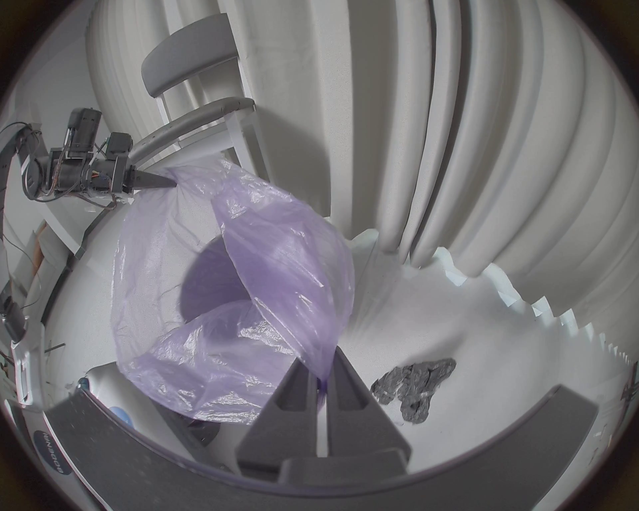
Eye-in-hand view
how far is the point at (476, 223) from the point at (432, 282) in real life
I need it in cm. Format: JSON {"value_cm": 19.9}
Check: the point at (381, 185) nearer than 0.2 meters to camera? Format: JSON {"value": false}
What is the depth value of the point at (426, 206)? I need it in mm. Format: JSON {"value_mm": 300}
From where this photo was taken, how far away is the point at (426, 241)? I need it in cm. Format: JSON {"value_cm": 36.9}
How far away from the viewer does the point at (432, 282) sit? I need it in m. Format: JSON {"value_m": 0.438}
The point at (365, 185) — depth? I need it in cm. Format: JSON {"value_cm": 40.3}
